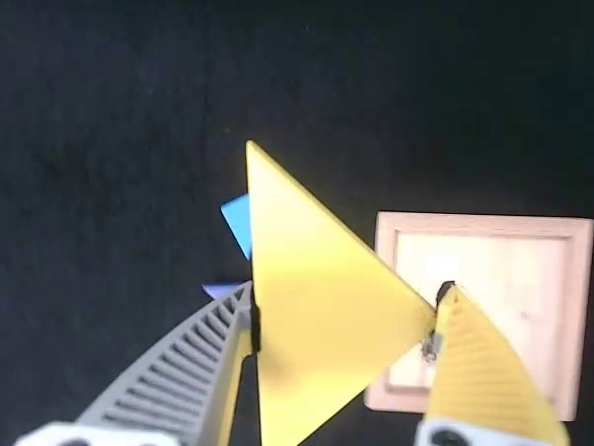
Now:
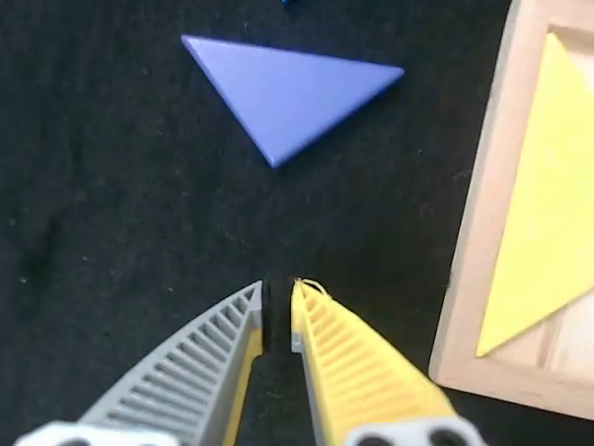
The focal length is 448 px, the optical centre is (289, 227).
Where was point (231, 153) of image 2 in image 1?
hidden
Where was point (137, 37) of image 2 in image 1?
[182, 290]
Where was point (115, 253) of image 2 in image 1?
hidden
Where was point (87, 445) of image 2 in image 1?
on the gripper
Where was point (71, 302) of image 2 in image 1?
hidden
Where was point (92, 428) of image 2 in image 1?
on the gripper
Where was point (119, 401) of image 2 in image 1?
on the gripper
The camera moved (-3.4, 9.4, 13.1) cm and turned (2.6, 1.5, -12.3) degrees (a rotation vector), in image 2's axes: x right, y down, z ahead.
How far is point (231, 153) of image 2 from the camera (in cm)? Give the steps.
In image 1: hidden, so can't triangulate
Depth ≈ 13.9 cm
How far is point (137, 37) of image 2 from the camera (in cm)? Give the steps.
In image 1: (182, 290)
Lens distortion: small
Without the rotation = (182, 290) rotated by (-2.6, -1.5, 12.3) degrees = (156, 285)
Disparity in y = 285 − 37 = 248 px
Pixels from centre = 285 − 227 = 58 px
Depth = (focal length × move down − pixels from centre × move ahead) / disparity = (448 × 9.4 − 58 × 13.1) / 248 = (4211.2 − 759.8) / 248 = 3451.4 / 248 = 13.9 cm
